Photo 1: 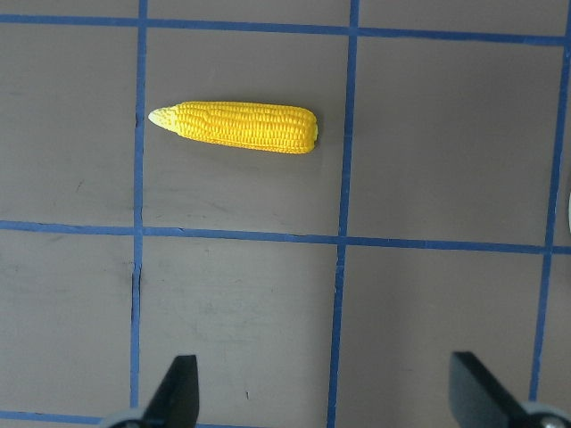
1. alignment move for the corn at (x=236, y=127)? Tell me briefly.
The offset is 6.6 cm left and 12.1 cm up.
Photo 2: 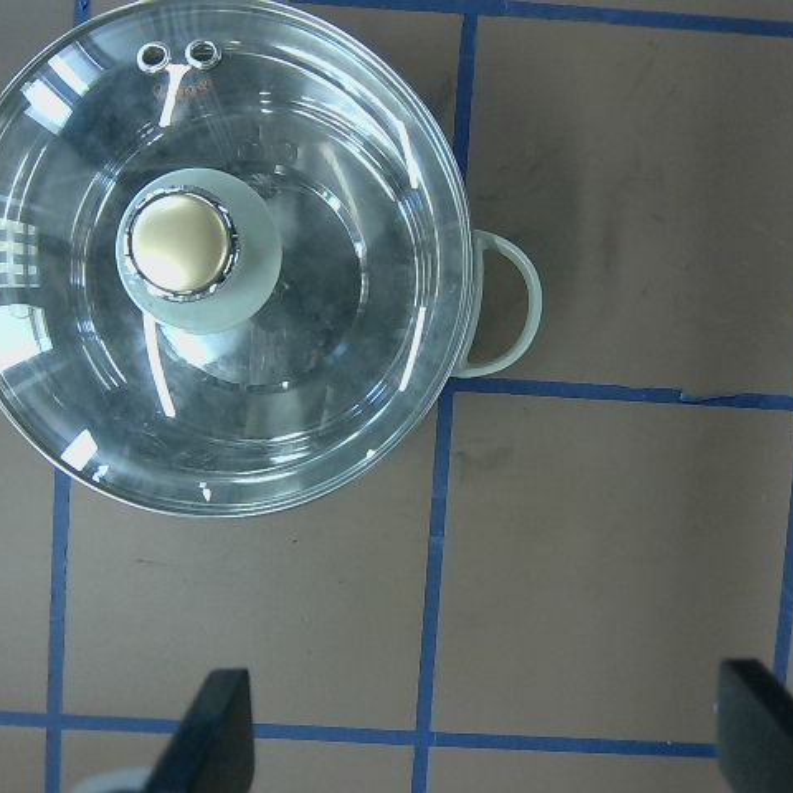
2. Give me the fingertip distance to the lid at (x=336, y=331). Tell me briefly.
31.2 cm, roughly.
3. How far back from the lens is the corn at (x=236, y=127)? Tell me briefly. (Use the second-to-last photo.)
Its depth is about 43.1 cm.
